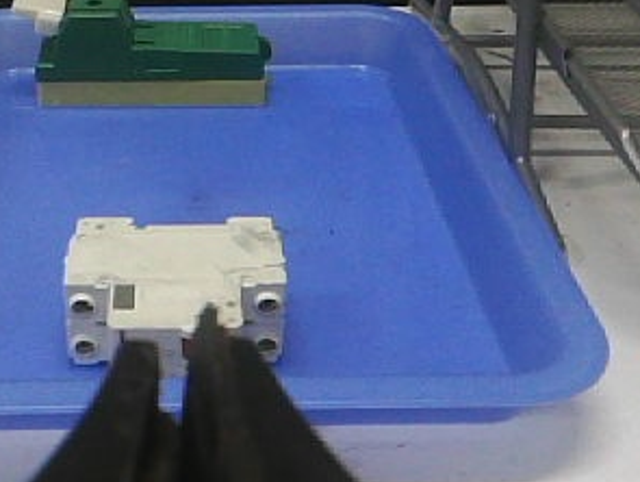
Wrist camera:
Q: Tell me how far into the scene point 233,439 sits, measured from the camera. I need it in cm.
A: approx. 9.0 centimeters
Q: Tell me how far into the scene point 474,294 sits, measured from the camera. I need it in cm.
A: approx. 42.0 centimeters
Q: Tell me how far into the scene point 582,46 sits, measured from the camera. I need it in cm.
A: approx. 52.6 centimeters
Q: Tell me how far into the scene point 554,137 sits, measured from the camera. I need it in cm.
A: approx. 53.8 centimeters
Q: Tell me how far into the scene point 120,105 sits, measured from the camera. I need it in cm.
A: approx. 53.4 centimeters
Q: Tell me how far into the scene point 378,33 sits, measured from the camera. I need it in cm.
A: approx. 58.4 centimeters
